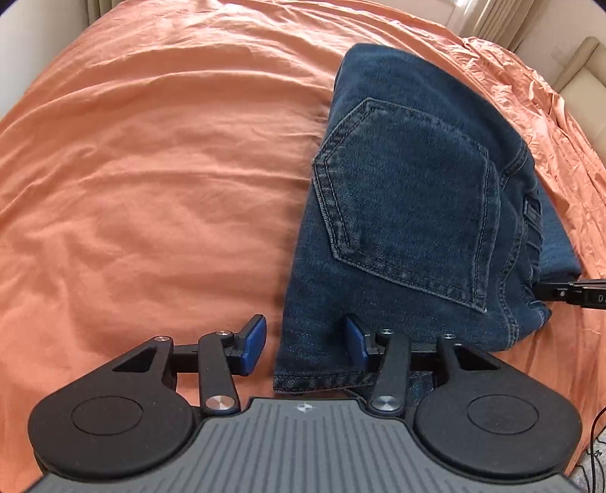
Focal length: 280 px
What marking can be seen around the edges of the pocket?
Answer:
Lines of stitching run around the edges of the pocket.
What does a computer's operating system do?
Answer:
It manages the computer's hardware and lets other programs run.
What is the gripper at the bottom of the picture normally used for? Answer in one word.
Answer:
Grasping
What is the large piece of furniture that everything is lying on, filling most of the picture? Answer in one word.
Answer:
Bed
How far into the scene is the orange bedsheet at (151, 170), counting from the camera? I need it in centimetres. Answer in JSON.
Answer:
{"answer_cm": 19.1}
